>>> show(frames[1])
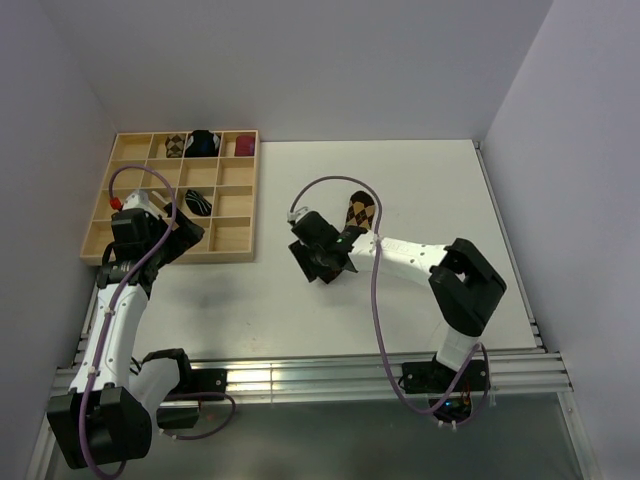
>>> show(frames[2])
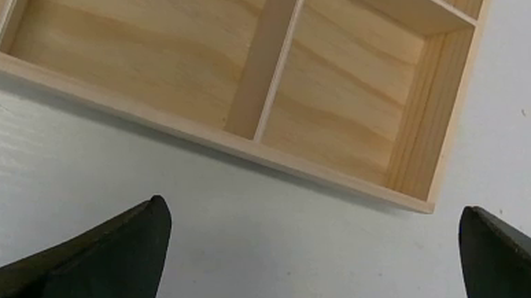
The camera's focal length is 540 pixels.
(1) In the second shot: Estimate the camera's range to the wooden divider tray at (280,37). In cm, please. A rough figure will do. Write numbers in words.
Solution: Twenty-six centimetres
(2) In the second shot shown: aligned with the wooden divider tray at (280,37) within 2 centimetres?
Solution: No
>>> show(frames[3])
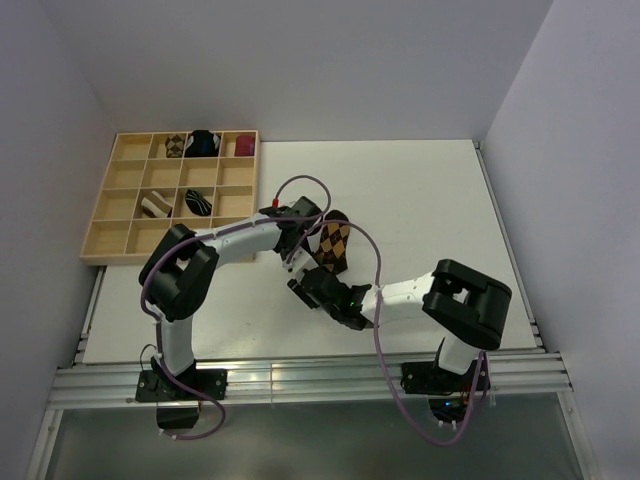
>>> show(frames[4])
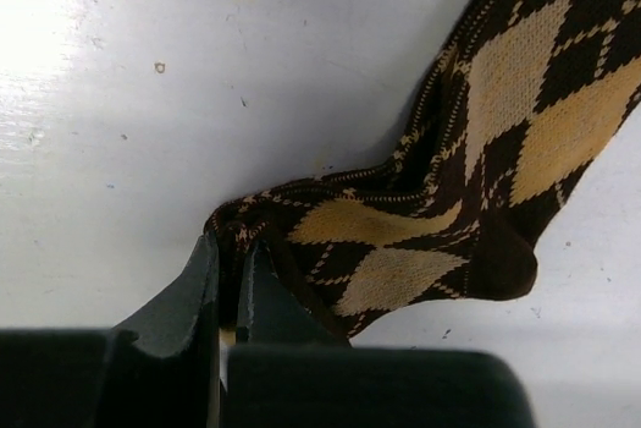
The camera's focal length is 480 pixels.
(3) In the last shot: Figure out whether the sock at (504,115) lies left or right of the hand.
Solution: Right
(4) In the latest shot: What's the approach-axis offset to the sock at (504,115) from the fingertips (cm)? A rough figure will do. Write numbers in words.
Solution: Three centimetres
